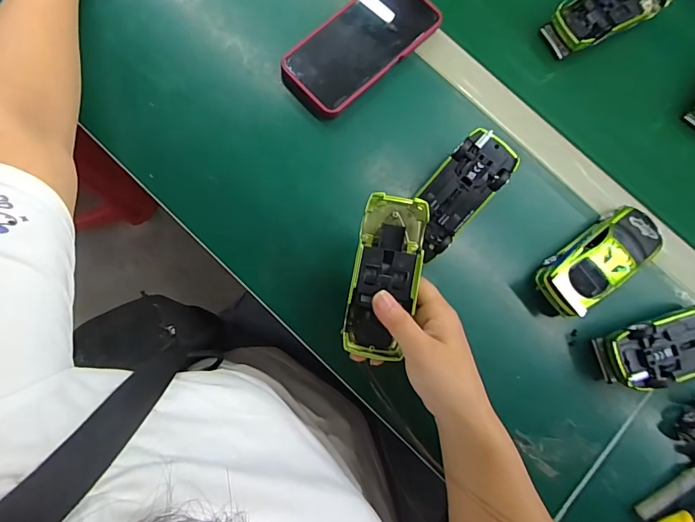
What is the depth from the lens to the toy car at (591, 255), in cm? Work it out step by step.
Opposite edges: (548, 303), (652, 219)
Real size parallel to the image plane ≈ 12.5 cm
Apparent size = √((652 - 548)² + (303 - 219)²) = 134 px
Focal length ≈ 430 px
Distance = focal length × real size / apparent size = 430 × 12.5 / 134 = 40.1 cm
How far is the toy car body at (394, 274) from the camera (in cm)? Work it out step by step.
Opposite edges: (401, 197), (371, 360)
Real size parallel to the image plane ≈ 13.7 cm
Apparent size = √((401 - 371)² + (360 - 197)²) = 166 px
Distance = focal length × real size / apparent size = 430 × 13.7 / 166 = 35.5 cm
